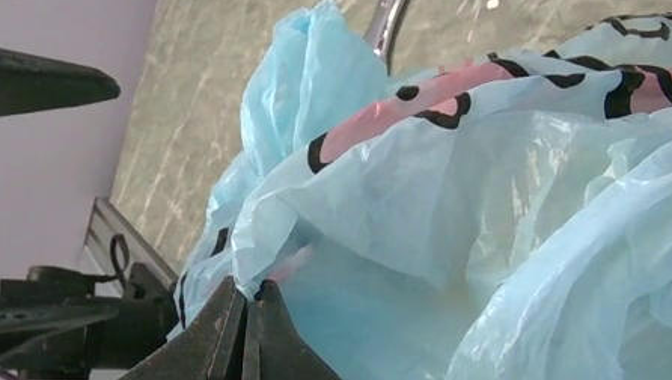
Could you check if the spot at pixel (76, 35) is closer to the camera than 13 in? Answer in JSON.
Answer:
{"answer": false}
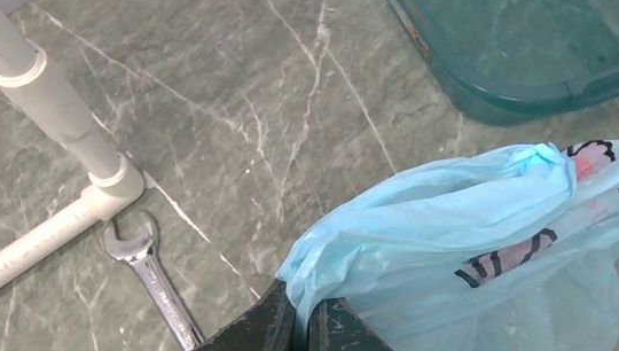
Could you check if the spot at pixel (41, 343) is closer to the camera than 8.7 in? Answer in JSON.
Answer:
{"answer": false}
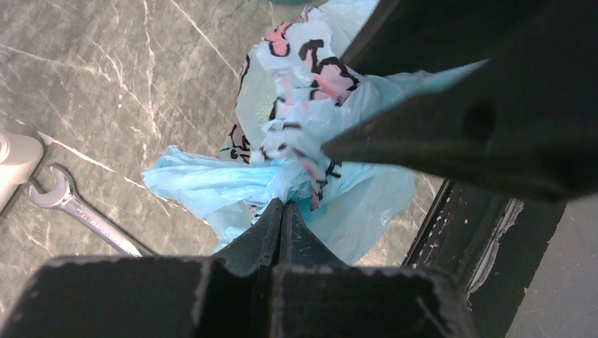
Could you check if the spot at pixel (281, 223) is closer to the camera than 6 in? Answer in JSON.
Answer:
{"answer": true}
